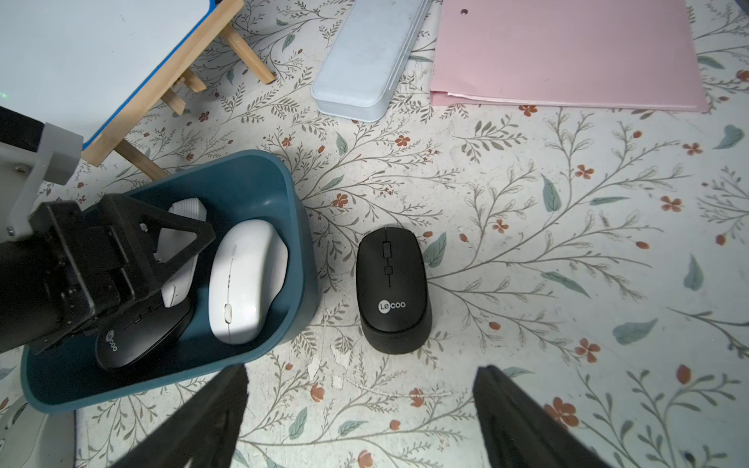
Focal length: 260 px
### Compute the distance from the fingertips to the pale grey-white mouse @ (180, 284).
7.7in.

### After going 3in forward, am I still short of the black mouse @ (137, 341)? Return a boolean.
True

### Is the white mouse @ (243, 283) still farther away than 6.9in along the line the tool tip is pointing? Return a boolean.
False

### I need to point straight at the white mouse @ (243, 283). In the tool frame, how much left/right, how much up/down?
To line the gripper up with the white mouse @ (243, 283) in its own frame, it should move 4.2in to the left and 2.2in down.

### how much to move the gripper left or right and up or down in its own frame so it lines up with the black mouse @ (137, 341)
To line the gripper up with the black mouse @ (137, 341) in its own frame, it should move 8.0in to the left and 4.0in down.

